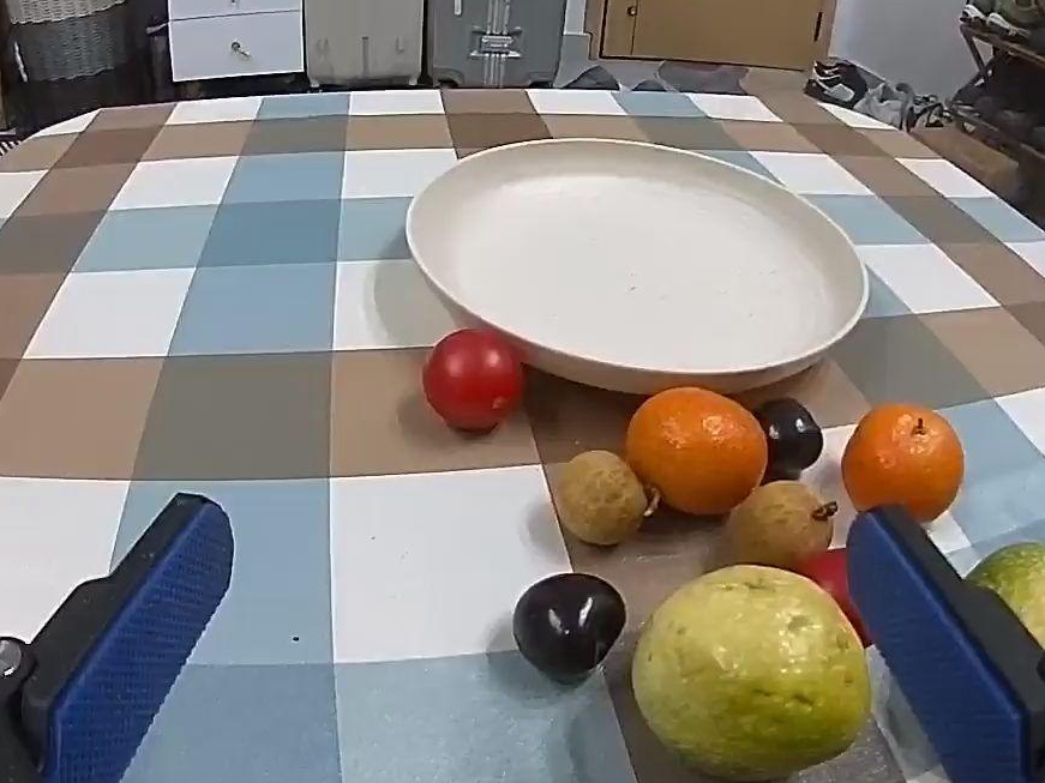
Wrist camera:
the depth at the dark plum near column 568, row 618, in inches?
7 inches.

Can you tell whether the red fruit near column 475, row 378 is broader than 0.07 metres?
no

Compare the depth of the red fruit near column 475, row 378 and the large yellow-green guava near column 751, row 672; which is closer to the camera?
The large yellow-green guava, by the look of it.

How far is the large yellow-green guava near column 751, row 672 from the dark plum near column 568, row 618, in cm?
approx 6 centimetres

